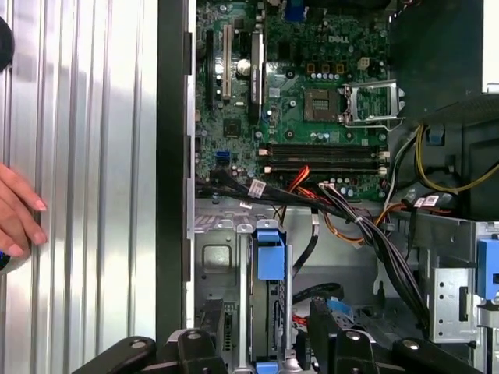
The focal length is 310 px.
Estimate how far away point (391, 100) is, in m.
0.367
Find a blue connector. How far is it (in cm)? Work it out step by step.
Pixel: (486, 288)
Opposite edges: (487, 239), (487, 299)
Apparent span = 299 - 239 = 60 px
Real span: about 4.7 cm
Distance = focal length * real span / apparent span = 310 * 4.7 / 60 = 24.3 cm
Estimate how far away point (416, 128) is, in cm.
38.8
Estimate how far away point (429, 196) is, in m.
0.312
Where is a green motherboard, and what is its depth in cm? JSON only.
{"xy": [321, 52], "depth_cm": 38.1}
